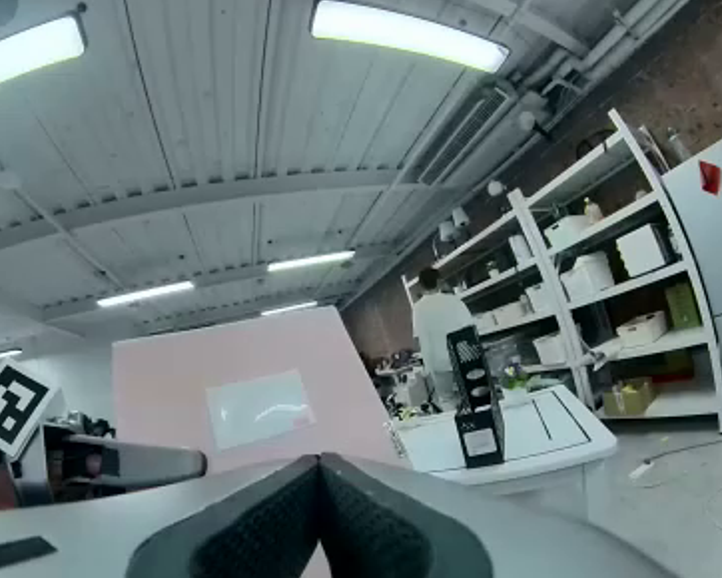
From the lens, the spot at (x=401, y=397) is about 4.2 metres away.
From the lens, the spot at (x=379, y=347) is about 6.7 metres away.
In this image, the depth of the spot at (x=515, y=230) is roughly 2.9 metres.
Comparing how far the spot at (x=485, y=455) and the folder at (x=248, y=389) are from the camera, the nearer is the folder at (x=248, y=389).
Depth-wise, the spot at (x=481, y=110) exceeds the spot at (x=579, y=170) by 0.5 metres.
